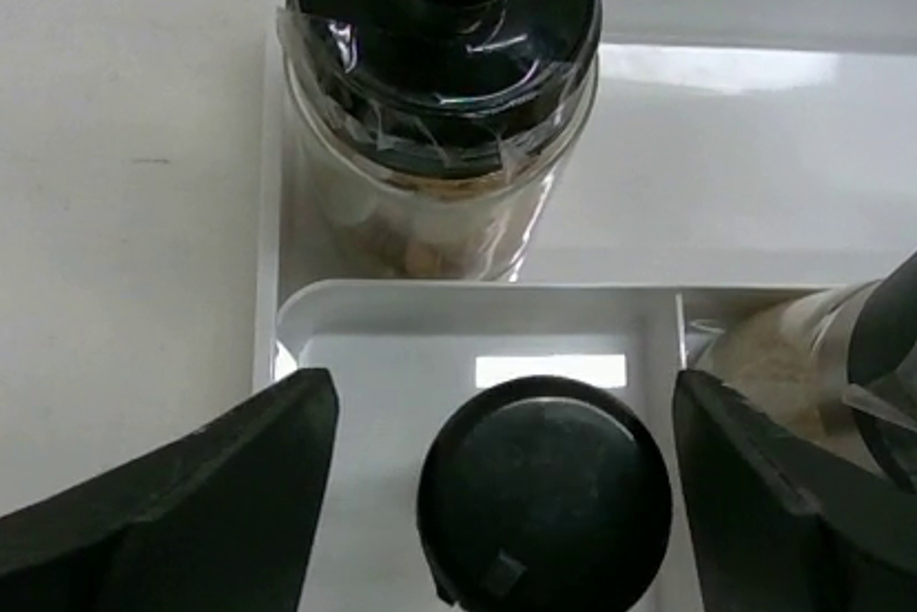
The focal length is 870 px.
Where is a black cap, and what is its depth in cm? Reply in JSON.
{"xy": [541, 493], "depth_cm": 13.5}
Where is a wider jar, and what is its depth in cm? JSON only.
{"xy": [439, 21], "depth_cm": 14.4}
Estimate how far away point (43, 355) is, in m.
0.236
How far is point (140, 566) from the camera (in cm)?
7.8
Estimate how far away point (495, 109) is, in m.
0.151
